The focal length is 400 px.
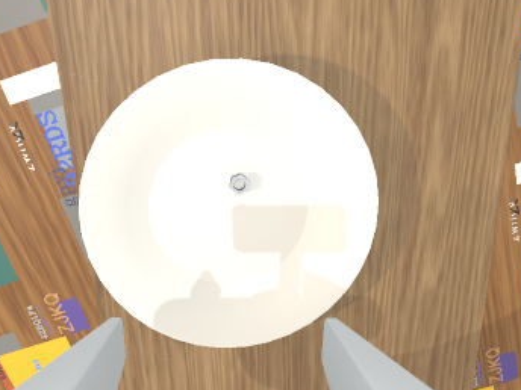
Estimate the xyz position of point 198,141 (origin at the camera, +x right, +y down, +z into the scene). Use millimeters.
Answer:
(-43, -37, 278)

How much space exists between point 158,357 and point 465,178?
277 millimetres

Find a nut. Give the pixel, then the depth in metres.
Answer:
[241, 189], 0.284 metres

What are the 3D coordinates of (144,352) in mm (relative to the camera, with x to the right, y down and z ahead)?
(-95, 130, 313)

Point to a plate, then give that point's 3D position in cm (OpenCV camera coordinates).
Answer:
(216,234), at (-3.4, 3.0, 29.4)

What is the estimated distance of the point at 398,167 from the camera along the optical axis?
1.001 ft

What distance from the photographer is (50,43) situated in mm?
256

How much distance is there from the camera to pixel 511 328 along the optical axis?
351 millimetres

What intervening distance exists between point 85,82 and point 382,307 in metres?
0.282

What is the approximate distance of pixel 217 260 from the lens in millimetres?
299

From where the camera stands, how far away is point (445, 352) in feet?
1.141

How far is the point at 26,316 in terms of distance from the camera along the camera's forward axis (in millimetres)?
294

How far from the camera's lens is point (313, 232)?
301mm

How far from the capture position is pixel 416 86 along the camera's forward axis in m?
0.294
